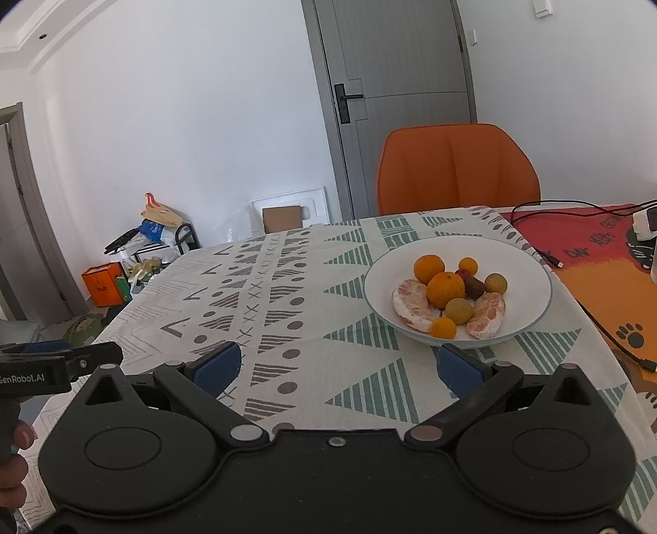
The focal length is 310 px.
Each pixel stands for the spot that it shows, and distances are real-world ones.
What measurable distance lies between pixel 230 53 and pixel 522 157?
1.63 metres

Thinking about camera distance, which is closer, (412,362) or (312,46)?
(412,362)

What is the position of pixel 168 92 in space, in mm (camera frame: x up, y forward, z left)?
(1125, 1463, 1059)

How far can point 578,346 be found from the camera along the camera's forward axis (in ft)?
0.73

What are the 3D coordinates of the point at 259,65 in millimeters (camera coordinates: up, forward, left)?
(1168, 1417, 443)

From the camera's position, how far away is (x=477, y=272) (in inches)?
13.88

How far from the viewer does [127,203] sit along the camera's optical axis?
1.81 meters

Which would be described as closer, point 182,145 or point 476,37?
point 476,37

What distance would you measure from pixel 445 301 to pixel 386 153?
1.891 ft

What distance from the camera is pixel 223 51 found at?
53.49 inches

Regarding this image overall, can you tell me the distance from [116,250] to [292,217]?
127.3cm

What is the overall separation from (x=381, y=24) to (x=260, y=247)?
1.54 metres

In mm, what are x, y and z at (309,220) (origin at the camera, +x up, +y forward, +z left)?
(308, 1833, 168)

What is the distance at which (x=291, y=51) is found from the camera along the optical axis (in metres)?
1.38

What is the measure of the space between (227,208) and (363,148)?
0.92 m

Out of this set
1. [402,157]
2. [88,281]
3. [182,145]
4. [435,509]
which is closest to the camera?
[435,509]

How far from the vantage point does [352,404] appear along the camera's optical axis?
0.787 ft

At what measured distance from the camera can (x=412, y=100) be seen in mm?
1489

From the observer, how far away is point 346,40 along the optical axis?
1337 mm

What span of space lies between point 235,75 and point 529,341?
73.29 inches

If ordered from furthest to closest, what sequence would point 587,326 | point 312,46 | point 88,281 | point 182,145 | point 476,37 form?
point 88,281 → point 182,145 → point 312,46 → point 476,37 → point 587,326

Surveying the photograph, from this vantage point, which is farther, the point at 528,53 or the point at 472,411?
the point at 528,53

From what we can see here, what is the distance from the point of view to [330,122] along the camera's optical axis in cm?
156.9
